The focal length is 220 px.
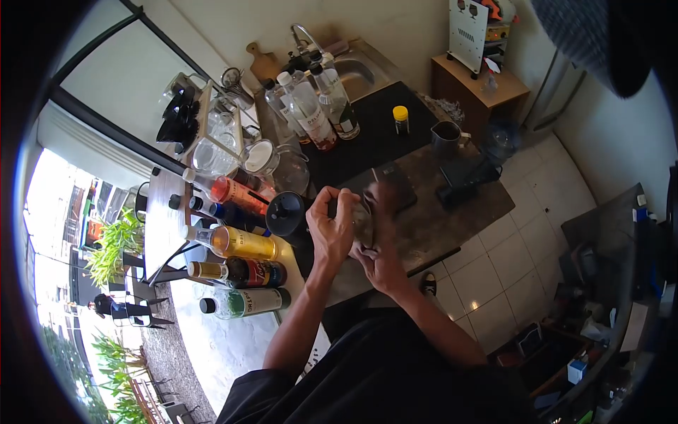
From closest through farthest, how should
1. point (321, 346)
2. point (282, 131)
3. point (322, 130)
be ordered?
point (321, 346) < point (322, 130) < point (282, 131)

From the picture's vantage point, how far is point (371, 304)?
0.609 metres

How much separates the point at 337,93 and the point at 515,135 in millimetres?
1134

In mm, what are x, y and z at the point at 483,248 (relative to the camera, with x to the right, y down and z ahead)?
(795, 207, 1136)

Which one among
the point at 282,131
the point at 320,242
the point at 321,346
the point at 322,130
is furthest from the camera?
the point at 282,131

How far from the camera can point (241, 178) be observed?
2.000 ft

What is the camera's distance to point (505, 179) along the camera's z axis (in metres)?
1.195

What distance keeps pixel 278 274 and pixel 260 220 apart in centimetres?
15.7

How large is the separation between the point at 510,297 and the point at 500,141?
92.4 cm

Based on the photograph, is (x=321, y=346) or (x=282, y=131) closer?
(x=321, y=346)

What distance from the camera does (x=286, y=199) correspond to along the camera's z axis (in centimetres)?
45.3

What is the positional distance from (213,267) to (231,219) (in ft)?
0.506

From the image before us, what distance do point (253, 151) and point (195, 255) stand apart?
1.376m

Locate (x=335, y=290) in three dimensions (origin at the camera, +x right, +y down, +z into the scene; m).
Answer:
(-0.045, 0.205, 0.563)

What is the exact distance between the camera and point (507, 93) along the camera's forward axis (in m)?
0.774

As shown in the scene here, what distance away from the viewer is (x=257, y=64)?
2.432ft

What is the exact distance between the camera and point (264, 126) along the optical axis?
0.791m

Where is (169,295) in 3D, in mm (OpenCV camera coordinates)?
(-2471, 1084, 1990)

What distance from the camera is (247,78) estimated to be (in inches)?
30.91

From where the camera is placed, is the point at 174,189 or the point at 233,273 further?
the point at 174,189

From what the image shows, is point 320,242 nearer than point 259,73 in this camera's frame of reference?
Yes

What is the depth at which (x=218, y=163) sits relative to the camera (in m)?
0.536

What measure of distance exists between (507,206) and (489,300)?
880 millimetres
